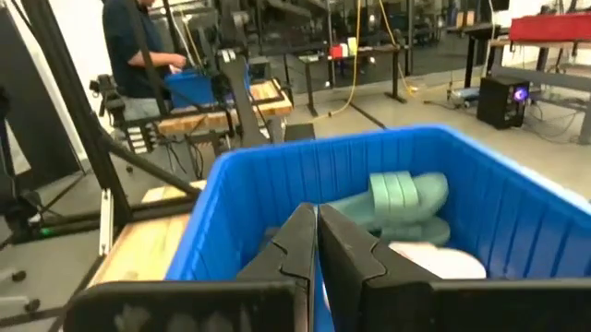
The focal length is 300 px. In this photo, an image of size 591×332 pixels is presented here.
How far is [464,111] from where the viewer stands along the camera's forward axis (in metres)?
3.727

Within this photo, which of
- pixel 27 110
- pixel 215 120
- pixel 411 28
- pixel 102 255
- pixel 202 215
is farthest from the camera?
pixel 411 28

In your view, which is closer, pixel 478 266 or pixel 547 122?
pixel 478 266

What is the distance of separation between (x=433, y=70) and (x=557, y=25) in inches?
95.82

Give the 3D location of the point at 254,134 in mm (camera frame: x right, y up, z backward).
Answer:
(-99, 75, -755)

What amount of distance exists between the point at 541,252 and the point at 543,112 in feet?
12.162

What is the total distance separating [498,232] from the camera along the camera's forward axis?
435 mm

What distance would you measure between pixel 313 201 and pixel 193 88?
5.145 ft

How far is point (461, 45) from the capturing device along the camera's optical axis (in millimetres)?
4837

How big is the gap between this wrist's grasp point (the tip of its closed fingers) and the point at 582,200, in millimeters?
373

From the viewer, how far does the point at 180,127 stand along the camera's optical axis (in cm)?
170.4

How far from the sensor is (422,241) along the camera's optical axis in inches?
21.29

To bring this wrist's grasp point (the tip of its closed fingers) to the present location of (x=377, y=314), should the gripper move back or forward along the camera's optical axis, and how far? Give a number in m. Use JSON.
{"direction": "back", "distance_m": 0.057}

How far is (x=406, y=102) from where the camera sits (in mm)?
4357

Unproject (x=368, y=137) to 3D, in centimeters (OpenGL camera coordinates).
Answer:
(14.6, 5.1, -58.6)

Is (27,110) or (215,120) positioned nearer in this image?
(215,120)

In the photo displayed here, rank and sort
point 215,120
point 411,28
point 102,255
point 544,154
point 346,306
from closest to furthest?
point 346,306, point 102,255, point 215,120, point 544,154, point 411,28

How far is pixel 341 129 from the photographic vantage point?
3664mm

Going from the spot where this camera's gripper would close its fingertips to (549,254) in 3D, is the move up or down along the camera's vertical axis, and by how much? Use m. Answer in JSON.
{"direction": "down", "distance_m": 0.089}

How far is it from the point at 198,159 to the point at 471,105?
3592 mm

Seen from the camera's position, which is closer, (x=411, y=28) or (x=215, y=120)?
(x=215, y=120)

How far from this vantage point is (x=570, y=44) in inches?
99.41

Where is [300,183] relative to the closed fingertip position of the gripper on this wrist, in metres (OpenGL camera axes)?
(0.003, -0.020, -0.496)

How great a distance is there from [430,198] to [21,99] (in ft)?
12.684

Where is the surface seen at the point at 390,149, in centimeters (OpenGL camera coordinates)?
(19.0, 2.8, -59.5)

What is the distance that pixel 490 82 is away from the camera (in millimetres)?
3144

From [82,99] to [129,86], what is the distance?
1.341 metres
